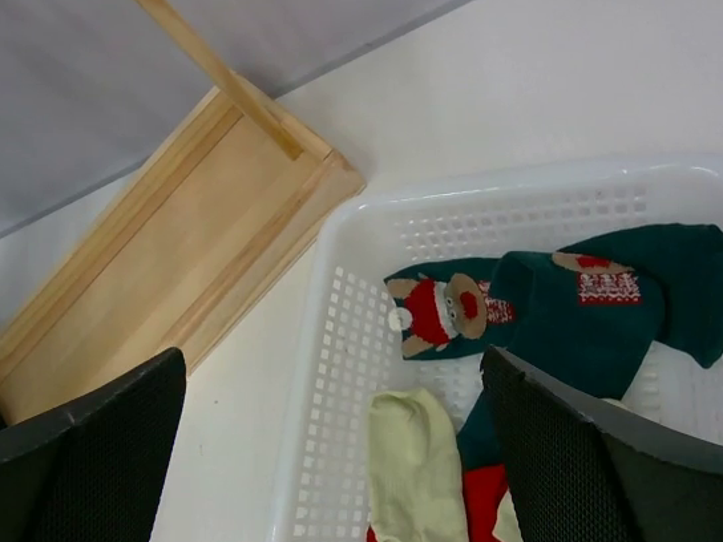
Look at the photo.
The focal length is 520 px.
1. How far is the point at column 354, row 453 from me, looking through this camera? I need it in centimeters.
Depth: 36.9 cm.
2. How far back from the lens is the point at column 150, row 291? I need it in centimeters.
Its depth is about 59.1 cm.
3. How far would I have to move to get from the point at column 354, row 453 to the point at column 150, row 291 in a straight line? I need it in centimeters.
Just about 34.4 cm.
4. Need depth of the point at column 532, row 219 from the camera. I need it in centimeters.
Estimated at 35.2 cm.
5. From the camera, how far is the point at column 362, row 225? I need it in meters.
0.386 m.
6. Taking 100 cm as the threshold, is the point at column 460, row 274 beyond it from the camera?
no
